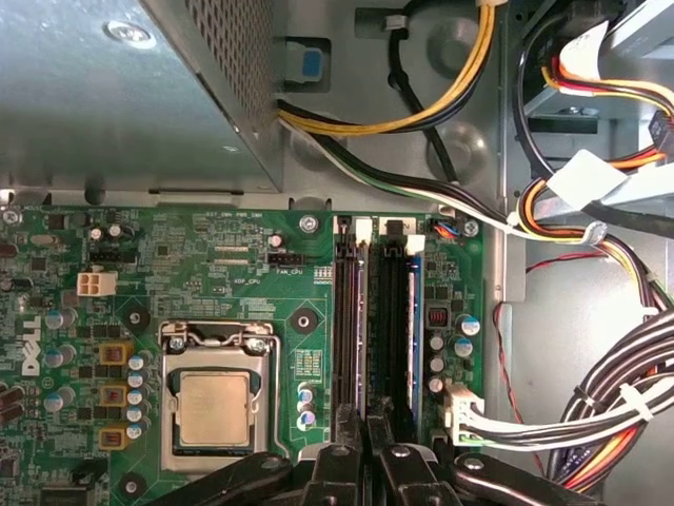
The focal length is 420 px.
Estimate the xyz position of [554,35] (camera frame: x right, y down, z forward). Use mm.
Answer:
(73, -75, 138)

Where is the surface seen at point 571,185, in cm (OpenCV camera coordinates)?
(7.0, -2.2, 12.2)

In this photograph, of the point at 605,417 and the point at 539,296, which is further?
the point at 539,296

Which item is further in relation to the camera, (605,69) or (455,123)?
(455,123)

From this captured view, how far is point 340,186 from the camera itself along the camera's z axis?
19.8 cm

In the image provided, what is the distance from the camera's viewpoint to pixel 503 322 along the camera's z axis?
19.9 centimetres

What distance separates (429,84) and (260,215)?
4.02 inches

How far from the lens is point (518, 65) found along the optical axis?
0.132 m

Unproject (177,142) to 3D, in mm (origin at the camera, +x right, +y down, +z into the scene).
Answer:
(-44, -32, 114)

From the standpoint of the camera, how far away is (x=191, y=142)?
4.49 inches

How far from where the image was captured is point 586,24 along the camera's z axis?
13.0 cm

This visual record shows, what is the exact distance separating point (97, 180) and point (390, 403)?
0.152 metres

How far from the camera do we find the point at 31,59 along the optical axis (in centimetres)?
6.7

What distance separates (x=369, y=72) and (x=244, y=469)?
0.176m

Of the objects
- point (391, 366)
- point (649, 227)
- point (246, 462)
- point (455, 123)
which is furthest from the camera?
point (455, 123)

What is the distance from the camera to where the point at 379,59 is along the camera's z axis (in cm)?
19.9

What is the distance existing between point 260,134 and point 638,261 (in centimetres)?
14.6

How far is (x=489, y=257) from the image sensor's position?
0.643ft

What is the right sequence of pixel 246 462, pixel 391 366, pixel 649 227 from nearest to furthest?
1. pixel 246 462
2. pixel 649 227
3. pixel 391 366

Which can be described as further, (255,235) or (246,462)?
(255,235)

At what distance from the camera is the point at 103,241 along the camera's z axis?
0.186 meters

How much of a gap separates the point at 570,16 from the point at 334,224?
0.367 ft

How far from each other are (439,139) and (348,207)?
0.054 m
